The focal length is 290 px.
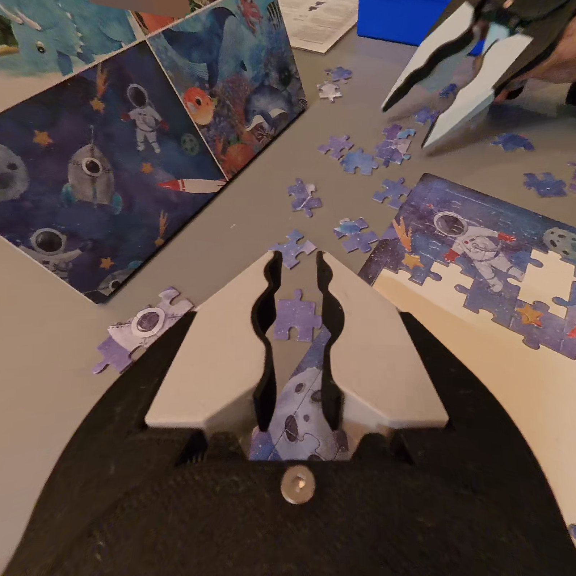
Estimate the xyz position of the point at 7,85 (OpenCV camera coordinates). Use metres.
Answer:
(-0.146, -0.106, 0.159)

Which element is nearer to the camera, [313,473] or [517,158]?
[313,473]

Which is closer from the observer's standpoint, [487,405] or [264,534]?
[264,534]

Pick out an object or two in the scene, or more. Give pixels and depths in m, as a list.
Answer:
- picture-covered box (106, 163): 0.200 m
- grey table (31, 389): 0.191 m
- partly filled space puzzle board (520, 276): 0.214 m

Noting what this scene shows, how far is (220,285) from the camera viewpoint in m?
0.224

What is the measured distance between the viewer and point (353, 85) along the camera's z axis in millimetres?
362

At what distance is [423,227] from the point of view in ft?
0.793

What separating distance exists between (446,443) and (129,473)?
62 mm

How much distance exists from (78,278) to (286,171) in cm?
19.5

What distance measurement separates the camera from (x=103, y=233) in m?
0.207

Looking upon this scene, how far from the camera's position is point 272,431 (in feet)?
0.561

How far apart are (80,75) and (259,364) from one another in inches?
8.42

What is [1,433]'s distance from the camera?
179 millimetres

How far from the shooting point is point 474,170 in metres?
0.275

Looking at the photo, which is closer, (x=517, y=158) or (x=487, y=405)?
(x=487, y=405)

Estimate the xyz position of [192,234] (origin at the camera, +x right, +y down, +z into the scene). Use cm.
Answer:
(-7.9, -4.5, 25.0)

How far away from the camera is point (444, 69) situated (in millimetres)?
286

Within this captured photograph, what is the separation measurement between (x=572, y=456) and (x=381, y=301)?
0.165 m
